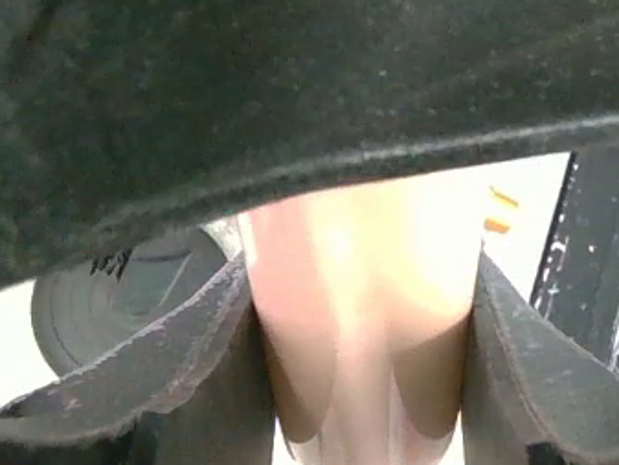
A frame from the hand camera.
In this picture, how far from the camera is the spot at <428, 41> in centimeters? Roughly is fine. 6
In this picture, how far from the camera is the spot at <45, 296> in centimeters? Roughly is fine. 45
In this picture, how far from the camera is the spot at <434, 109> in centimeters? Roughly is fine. 6
